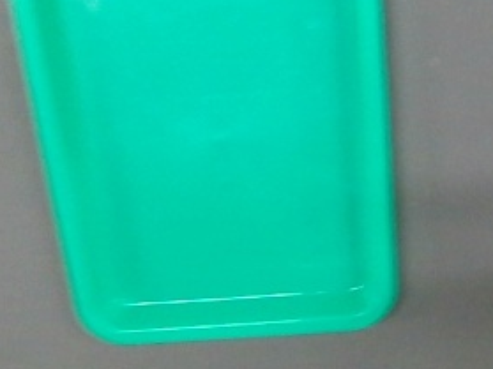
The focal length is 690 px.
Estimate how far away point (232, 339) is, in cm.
60.8
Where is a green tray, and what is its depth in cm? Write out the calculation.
Pixel: (202, 39)
Endpoints: (38, 135), (388, 105)
Size in pixels = √((388 − 38)² + (135 − 105)²) = 351 px
True size ≈ 26.7 cm
Depth = focal length × true size / size in pixels = 690 × 26.7 / 351 = 52.5 cm
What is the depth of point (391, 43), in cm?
52.2
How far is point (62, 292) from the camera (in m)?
0.595
